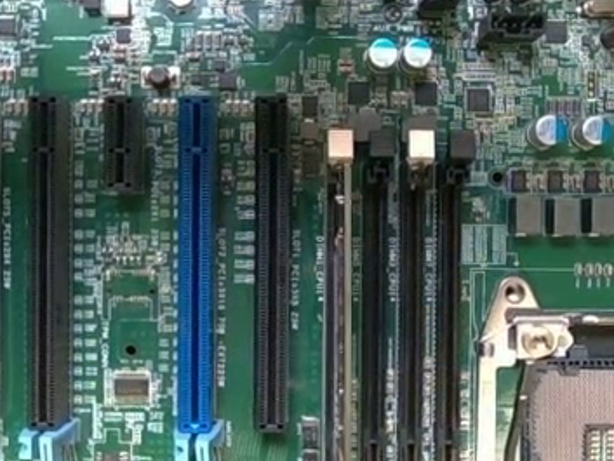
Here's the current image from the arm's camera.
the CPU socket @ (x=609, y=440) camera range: 0.193 m
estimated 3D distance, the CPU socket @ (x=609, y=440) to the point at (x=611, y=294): 0.041 m
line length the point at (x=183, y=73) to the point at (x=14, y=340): 0.089 m
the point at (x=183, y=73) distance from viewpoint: 0.192 m
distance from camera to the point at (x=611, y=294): 0.194 m
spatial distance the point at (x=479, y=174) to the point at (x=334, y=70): 0.050 m
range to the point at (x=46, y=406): 0.185 m
